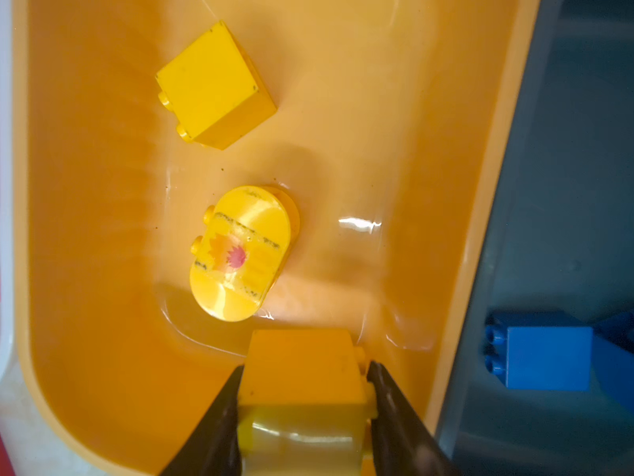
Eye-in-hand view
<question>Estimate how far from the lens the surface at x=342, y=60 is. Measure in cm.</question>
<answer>13.7 centimetres.</answer>
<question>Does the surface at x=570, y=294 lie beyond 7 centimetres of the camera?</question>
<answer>Yes.</answer>
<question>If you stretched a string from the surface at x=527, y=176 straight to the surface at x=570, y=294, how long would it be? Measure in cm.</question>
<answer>6.5 centimetres.</answer>
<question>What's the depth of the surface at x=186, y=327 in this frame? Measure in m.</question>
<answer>0.167 metres.</answer>
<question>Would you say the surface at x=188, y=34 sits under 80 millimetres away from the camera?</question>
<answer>No.</answer>
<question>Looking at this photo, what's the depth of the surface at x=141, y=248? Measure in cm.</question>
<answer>15.1 centimetres.</answer>
